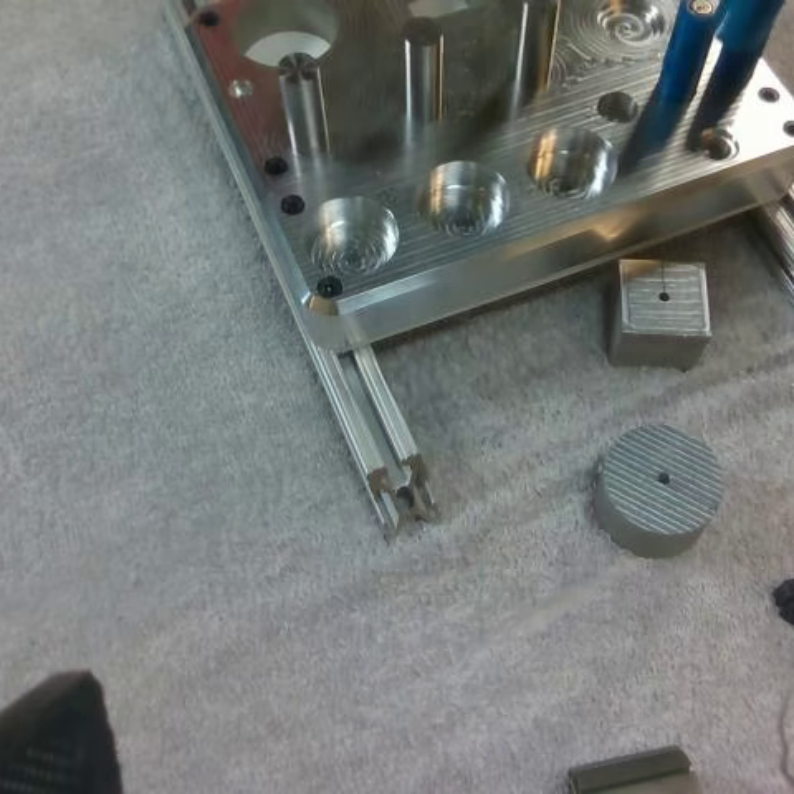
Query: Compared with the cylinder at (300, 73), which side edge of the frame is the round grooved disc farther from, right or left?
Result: left
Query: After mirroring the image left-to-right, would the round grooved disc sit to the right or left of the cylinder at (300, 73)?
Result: left
